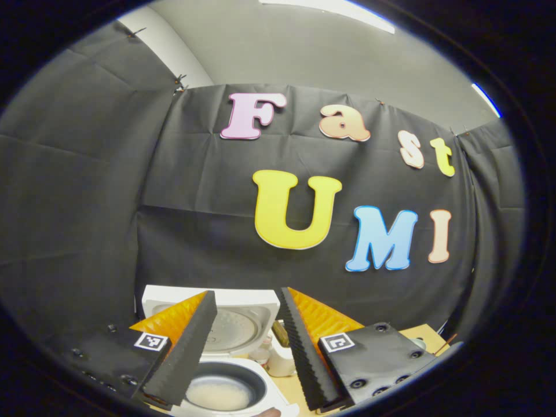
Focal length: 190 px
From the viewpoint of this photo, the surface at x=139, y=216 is 740mm away.
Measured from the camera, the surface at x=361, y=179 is 811mm away.
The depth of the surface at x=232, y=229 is 768mm.
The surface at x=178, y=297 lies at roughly 244mm from the camera.
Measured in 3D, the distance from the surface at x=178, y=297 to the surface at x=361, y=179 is 862mm.
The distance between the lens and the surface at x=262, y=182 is 798mm.
